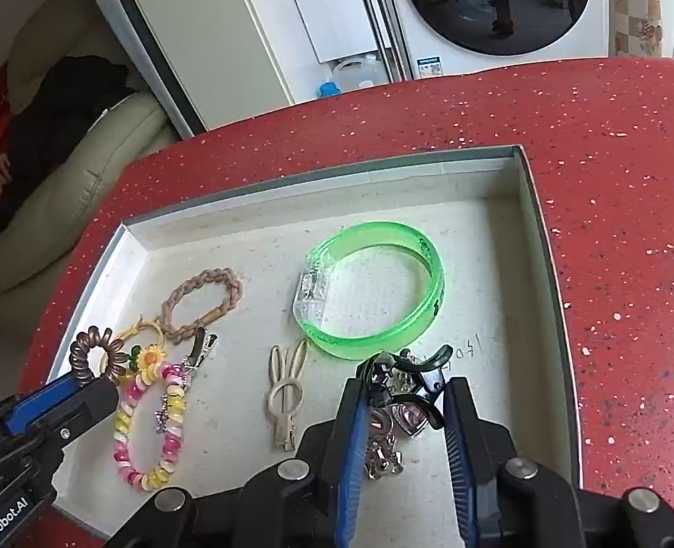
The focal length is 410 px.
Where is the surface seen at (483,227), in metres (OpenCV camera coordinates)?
(0.076, -0.025, 0.205)

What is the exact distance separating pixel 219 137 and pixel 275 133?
8.1 cm

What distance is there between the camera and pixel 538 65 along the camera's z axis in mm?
301

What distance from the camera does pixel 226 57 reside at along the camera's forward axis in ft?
2.744

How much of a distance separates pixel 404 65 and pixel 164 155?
2.766 ft

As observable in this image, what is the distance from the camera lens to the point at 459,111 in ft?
0.945

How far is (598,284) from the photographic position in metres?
0.165

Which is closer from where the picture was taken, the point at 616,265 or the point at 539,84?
the point at 616,265

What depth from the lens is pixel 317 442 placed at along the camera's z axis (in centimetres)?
9.1

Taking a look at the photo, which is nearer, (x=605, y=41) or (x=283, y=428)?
(x=283, y=428)

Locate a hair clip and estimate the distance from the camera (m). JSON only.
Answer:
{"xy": [398, 401], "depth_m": 0.124}

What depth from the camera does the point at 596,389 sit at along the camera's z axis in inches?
5.44

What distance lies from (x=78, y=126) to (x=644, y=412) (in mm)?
1271

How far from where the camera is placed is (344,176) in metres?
0.230

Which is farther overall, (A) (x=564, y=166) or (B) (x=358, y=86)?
(B) (x=358, y=86)

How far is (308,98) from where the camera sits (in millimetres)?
1043

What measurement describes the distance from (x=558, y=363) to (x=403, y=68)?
3.655 feet

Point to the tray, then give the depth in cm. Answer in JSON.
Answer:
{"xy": [542, 247], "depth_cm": 15.1}

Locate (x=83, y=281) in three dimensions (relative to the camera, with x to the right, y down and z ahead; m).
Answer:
(-0.252, 0.005, 0.348)
